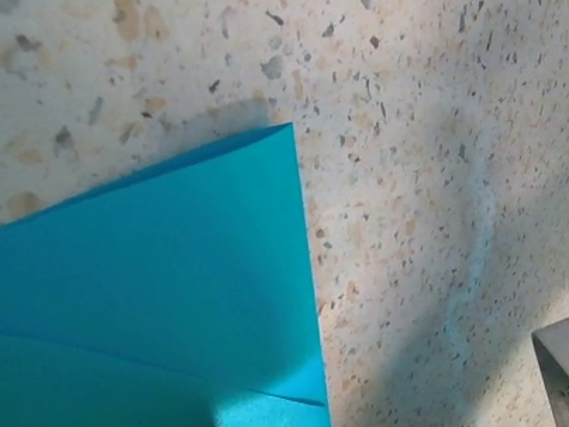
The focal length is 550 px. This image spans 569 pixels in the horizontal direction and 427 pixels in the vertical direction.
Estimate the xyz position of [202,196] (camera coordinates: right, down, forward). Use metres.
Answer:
(-0.012, -0.002, 0.081)

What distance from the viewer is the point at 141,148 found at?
0.074 m

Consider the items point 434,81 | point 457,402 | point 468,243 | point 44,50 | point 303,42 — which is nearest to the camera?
point 44,50

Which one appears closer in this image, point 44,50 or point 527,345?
point 44,50

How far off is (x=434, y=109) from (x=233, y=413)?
0.264 feet

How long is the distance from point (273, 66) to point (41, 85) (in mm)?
37

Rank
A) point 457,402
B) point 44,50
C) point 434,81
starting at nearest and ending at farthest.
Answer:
point 44,50, point 434,81, point 457,402

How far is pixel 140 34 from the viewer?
7.1 centimetres

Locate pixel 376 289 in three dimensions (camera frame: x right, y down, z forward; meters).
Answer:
(0.021, 0.018, 0.125)

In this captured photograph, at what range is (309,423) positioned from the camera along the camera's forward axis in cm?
11.4

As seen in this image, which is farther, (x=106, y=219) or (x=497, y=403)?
(x=497, y=403)

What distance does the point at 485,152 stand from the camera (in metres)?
0.152

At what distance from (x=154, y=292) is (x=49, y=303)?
0.048ft

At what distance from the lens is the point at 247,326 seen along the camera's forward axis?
0.093 m

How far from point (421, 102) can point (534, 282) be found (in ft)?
0.413

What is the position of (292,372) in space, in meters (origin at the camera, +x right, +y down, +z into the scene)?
(0.002, 0.031, 0.106)

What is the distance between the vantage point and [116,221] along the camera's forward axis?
0.072m

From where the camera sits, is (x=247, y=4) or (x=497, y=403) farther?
(x=497, y=403)

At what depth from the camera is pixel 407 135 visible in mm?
122

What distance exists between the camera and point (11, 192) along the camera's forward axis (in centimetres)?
6.3

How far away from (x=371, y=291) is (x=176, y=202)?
6.1 cm

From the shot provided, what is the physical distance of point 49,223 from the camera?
0.066m
